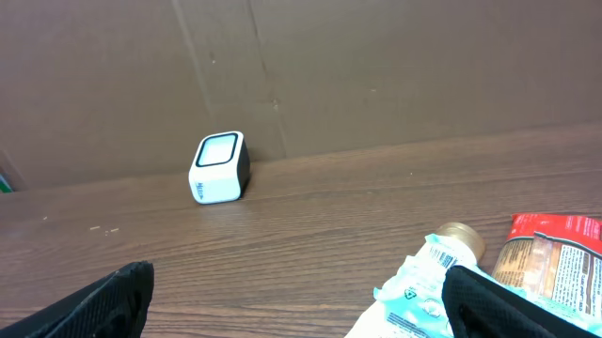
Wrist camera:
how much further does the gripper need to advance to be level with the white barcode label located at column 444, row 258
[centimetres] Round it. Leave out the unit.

12

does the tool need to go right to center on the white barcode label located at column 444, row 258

Yes

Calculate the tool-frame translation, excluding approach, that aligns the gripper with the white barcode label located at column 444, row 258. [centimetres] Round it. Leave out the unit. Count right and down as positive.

[12, 10]

